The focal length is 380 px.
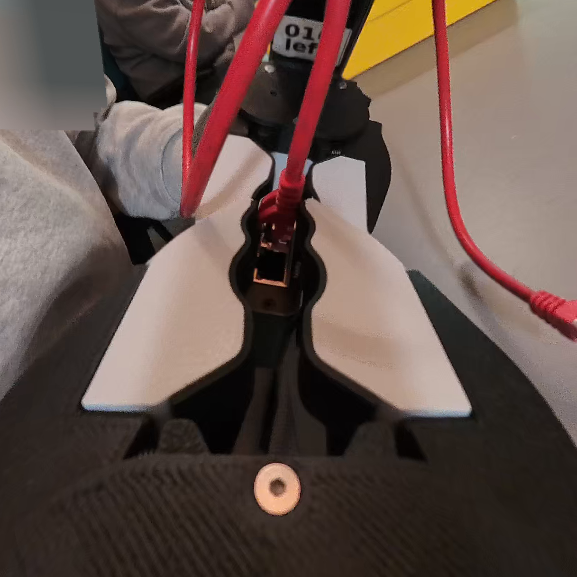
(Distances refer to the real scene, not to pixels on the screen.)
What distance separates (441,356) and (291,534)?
0.042 metres

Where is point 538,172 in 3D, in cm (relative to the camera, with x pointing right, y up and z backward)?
(15.6, 7.5, -23.4)

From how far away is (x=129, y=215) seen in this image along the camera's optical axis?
399 mm

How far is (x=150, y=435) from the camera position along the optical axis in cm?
6.7

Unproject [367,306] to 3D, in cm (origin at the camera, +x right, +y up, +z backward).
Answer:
(1.7, -0.3, -8.7)

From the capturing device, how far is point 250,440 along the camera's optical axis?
21.1 cm

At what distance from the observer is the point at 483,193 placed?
24.3cm

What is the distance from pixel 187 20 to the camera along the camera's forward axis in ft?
2.854

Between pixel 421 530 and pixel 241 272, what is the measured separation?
65 mm

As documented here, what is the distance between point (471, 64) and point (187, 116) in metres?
0.298

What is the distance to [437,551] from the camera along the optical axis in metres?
0.052

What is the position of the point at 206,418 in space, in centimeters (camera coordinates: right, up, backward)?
(-1.6, -2.3, -7.7)

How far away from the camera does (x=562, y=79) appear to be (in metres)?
0.276

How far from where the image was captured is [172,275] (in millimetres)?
92

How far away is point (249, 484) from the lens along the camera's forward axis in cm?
5.6

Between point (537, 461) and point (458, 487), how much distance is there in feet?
0.055
